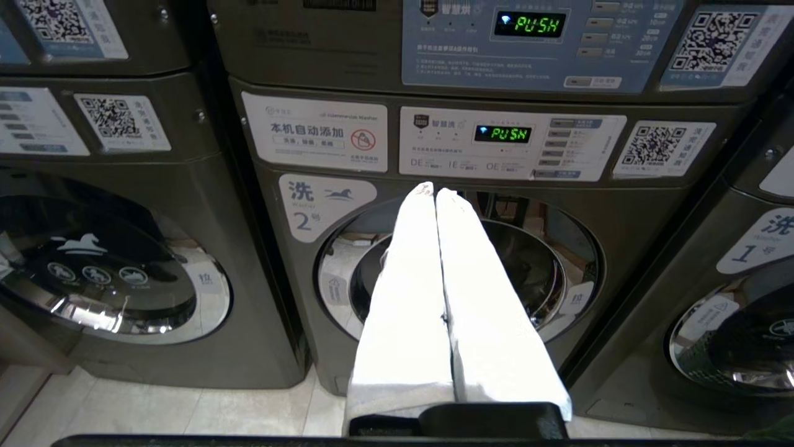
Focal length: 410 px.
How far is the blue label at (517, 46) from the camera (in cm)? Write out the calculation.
Real size ≈ 27.7 cm
Edges: (402, 46), (664, 46)
Size in the image = 664 - 402 = 262 px
Depth = focal length × real size / size in the image = 410 × 27.7 / 262 = 43.3 cm
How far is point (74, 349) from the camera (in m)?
1.100
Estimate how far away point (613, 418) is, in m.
1.146
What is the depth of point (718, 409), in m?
1.010
